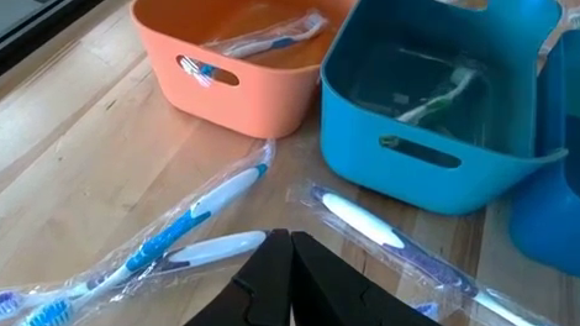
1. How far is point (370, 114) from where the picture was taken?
24.1 cm
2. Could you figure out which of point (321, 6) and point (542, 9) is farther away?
point (321, 6)
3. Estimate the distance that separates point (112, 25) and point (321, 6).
21.6 cm
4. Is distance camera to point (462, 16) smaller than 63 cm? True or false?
true
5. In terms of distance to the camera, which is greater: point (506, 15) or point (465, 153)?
point (506, 15)
